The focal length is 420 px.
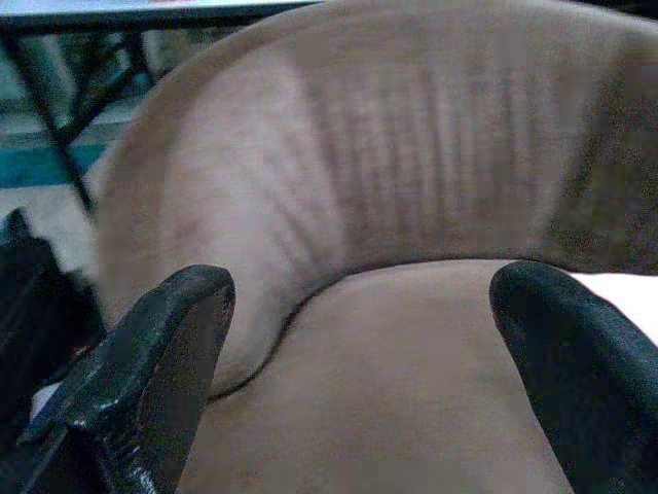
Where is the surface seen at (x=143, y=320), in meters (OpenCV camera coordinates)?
(-0.033, 0.013, 0.072)

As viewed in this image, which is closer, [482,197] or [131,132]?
[131,132]

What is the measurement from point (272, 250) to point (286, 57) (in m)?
0.270

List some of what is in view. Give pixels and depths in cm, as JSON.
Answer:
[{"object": "seat", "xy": [392, 391], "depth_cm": 52.2}]

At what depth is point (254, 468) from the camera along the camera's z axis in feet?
1.505

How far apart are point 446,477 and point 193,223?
0.399m

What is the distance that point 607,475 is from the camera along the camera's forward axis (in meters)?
0.064

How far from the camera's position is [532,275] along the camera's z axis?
0.092m

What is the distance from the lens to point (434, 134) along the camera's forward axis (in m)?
0.619

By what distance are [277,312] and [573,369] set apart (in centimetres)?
56.8

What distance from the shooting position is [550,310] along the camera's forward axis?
3.17 inches

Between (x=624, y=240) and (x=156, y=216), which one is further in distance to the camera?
(x=624, y=240)

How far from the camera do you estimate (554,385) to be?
0.078m

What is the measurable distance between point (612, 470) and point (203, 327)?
0.073 m

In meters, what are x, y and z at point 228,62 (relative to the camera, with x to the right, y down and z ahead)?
(-0.134, -0.242, 0.545)

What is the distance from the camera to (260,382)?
1.773 feet

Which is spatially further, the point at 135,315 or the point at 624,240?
the point at 624,240

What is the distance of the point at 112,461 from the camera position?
2.30 inches
